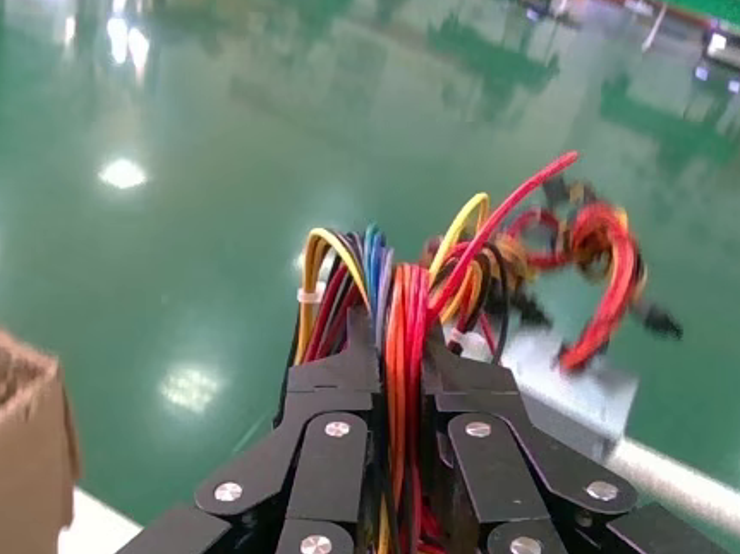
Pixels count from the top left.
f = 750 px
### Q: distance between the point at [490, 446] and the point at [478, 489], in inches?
0.4

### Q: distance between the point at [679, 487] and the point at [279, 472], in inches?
20.1

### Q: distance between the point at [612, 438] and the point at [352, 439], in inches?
13.9

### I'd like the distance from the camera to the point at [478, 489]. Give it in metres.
0.098

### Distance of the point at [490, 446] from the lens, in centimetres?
10.9

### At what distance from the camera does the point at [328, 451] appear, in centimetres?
10.6

